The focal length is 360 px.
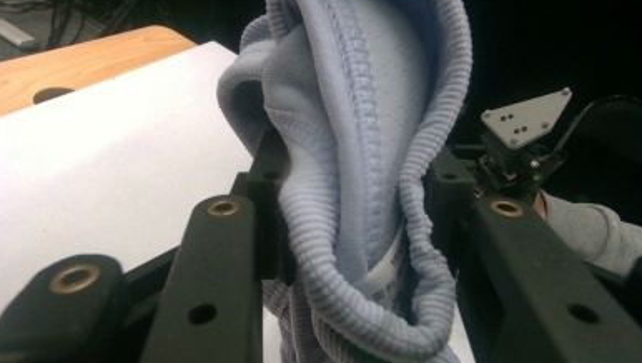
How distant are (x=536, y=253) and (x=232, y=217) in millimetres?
59

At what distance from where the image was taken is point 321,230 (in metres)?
0.081

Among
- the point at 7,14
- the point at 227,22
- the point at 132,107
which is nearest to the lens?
the point at 132,107

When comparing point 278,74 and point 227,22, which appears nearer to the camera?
point 278,74

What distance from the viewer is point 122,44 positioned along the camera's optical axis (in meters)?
0.531

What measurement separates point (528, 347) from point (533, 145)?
0.306m

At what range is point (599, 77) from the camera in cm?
96.8

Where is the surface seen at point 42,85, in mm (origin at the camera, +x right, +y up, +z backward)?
(-318, 109, -410)

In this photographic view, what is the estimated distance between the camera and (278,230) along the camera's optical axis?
86 mm

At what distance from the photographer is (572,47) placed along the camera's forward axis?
3.123 ft

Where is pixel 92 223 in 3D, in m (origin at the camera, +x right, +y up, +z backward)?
(-0.186, -0.035, -0.291)

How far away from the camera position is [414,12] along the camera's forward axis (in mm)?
97

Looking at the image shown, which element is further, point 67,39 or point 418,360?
point 67,39

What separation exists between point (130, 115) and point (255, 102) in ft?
1.115

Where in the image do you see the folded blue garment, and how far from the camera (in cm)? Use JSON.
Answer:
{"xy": [360, 155], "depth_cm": 8.7}

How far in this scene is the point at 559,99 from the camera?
0.309 meters

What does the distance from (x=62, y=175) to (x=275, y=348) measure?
0.236 meters

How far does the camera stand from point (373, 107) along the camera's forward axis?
0.296 feet
